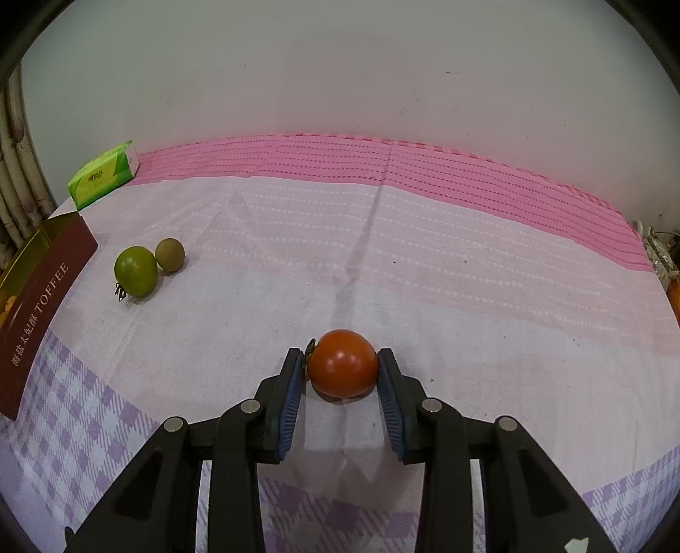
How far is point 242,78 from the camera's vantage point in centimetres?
28.4

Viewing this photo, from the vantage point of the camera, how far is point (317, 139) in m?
0.326

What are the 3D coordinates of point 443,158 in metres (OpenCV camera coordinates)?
(0.135, -0.168, 0.290)

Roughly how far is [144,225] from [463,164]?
1.258 feet

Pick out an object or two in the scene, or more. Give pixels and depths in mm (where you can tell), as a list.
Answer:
- pink band (383,166)
- green tomato (136,271): 137 mm
- red tomato (342,362): 103 mm
- small brown fruit (170,254): 157 mm
- green tissue pack (104,175)

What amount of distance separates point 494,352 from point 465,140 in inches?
12.36

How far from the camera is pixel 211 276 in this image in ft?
0.545

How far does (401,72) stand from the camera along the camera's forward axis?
250 mm

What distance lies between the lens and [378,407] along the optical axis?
0.111m

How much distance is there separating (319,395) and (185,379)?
0.244ft

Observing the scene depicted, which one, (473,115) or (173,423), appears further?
(473,115)

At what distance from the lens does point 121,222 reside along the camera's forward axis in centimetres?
22.5

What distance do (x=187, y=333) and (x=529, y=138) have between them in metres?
0.458

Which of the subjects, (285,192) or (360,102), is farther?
(360,102)

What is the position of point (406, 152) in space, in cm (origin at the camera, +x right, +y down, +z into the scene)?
(8.6, -17.4, 29.7)

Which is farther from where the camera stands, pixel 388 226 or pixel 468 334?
pixel 388 226

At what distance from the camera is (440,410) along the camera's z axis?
71 mm

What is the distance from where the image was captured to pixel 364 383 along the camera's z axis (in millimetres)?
105
